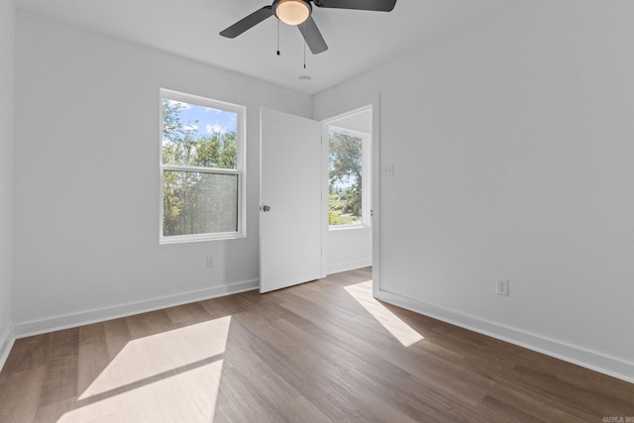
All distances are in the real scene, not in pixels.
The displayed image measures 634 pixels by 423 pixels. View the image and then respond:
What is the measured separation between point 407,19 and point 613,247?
2.14 meters

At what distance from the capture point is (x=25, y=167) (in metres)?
2.38

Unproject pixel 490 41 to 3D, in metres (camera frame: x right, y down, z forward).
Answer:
(1.36, -1.33, 2.39)

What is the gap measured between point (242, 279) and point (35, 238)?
1880 mm

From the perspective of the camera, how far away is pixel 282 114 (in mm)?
3629

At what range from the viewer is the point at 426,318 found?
274 cm

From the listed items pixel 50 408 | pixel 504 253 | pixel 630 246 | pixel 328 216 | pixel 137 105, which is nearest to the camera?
pixel 50 408

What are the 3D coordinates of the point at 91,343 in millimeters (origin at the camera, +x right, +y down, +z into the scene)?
(-1663, 972, 2260)

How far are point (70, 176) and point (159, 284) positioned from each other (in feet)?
4.00

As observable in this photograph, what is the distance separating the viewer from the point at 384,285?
3.22 metres

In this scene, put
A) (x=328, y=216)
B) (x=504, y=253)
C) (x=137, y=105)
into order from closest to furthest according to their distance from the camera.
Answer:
(x=504, y=253) → (x=137, y=105) → (x=328, y=216)

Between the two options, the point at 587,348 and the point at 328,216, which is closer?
the point at 587,348

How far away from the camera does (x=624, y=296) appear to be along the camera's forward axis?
1.83 m

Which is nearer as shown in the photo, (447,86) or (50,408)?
(50,408)

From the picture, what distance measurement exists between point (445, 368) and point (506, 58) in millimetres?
2253

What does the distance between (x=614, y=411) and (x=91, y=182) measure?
3800 millimetres

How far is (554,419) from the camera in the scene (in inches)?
56.9

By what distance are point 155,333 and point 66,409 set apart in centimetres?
91

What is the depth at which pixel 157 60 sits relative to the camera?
9.74ft

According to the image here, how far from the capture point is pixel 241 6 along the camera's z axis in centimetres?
230

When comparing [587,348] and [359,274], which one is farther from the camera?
[359,274]

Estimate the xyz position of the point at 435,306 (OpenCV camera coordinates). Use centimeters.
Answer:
(107, 86, 276)

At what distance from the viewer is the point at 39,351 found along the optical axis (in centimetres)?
213
